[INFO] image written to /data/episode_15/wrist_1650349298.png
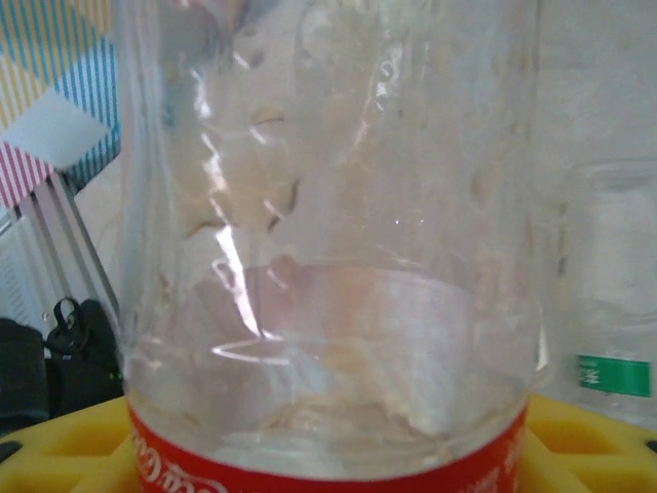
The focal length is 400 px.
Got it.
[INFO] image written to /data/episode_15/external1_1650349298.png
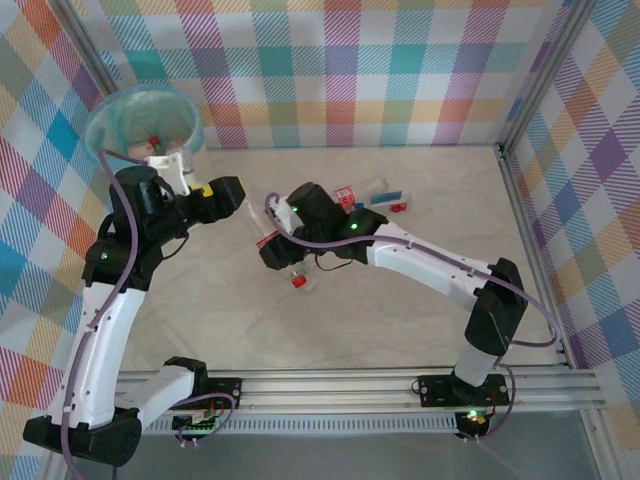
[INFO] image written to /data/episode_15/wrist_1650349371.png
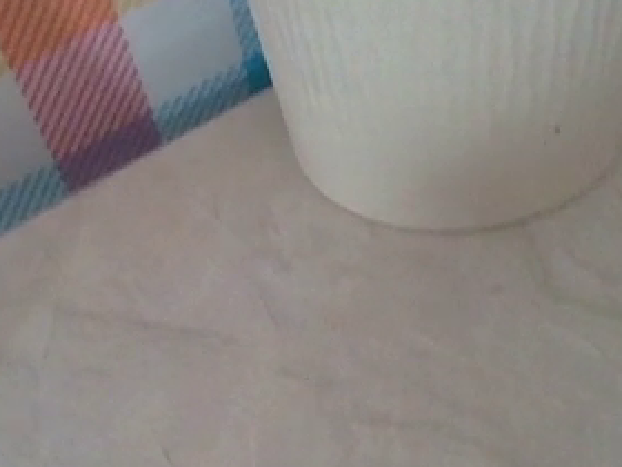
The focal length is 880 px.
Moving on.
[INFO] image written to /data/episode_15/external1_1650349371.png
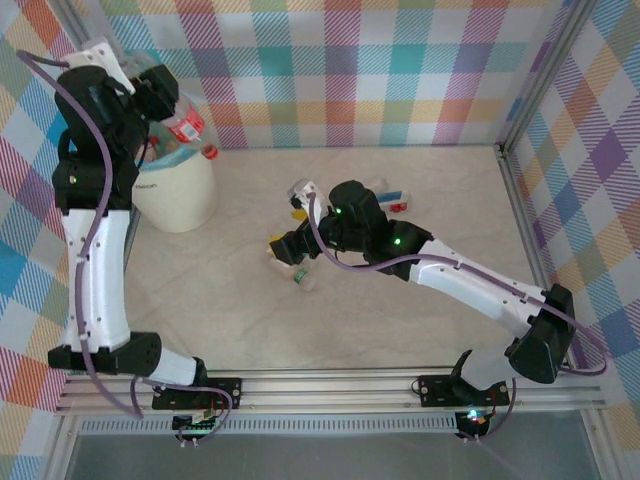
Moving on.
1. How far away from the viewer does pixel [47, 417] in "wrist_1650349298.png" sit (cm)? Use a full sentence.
Pixel [47, 417] in "wrist_1650349298.png" sits 29.3cm from the camera.
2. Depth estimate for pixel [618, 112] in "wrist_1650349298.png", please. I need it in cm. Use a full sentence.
The camera is separated from pixel [618, 112] in "wrist_1650349298.png" by 30.5cm.
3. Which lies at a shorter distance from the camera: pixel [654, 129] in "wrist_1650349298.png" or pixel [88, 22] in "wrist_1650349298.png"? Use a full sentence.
Of pixel [88, 22] in "wrist_1650349298.png" and pixel [654, 129] in "wrist_1650349298.png", the one nearer the lens is pixel [654, 129] in "wrist_1650349298.png".
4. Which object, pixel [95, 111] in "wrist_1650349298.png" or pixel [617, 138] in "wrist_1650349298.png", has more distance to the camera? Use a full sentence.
Of the two, pixel [95, 111] in "wrist_1650349298.png" and pixel [617, 138] in "wrist_1650349298.png", the farther is pixel [95, 111] in "wrist_1650349298.png".
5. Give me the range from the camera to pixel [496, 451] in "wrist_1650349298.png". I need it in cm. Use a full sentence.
The camera sees pixel [496, 451] in "wrist_1650349298.png" at a depth of 7.0cm.
